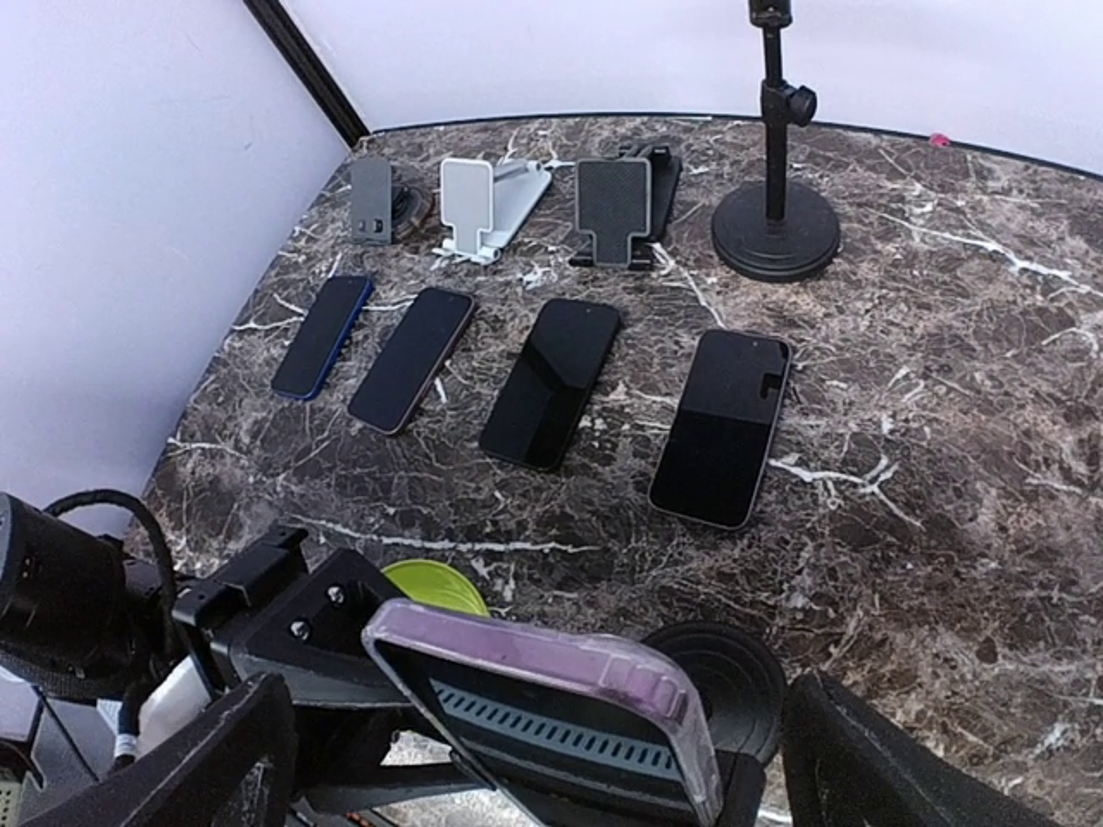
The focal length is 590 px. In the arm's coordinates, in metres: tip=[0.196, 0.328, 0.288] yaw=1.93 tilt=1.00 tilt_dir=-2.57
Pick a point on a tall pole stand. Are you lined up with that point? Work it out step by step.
Tall pole stand: pixel (774, 209)
Where the gripper would land, going straight down: (683, 715)
Gap right in the image ≈ 0.125 m
Gap up in the image ≈ 0.359 m
Image right, in the arm's axes = (cos(yaw), sin(yaw)) = (cos(1.93), sin(1.93)) = (-0.352, 0.936)
Image up, in the arm's axes = (-sin(yaw), cos(yaw)) = (-0.936, -0.352)
Move = gap right × image right + gap up × image up = 0.125 × (-0.352, 0.936) + 0.359 × (-0.936, -0.352) = (-0.380, -0.009) m
Target = tip + move = (0.196, 0.328) + (-0.380, -0.009) = (-0.184, 0.319) m
Distance to move = √((-0.380)² + (-0.009)²) = 0.380 m
Lined up (within 0.02 m)? 0.380 ≥ 0.02, so no
